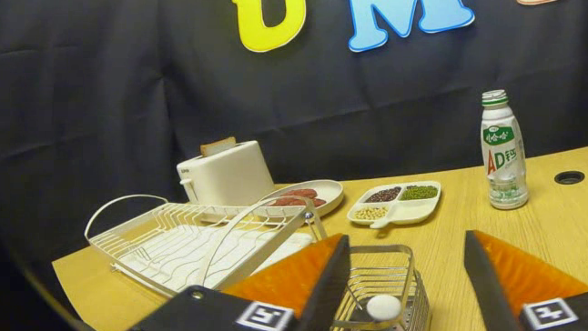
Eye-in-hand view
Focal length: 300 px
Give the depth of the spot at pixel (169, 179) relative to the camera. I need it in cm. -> around 112 centimeters
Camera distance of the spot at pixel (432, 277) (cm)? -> around 29 centimeters
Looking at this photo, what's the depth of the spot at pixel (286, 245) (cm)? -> around 45 centimeters
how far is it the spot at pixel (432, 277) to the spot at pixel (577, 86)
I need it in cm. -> around 65 centimeters
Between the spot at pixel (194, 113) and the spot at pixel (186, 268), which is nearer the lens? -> the spot at pixel (186, 268)
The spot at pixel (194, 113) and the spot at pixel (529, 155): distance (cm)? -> around 111 centimeters
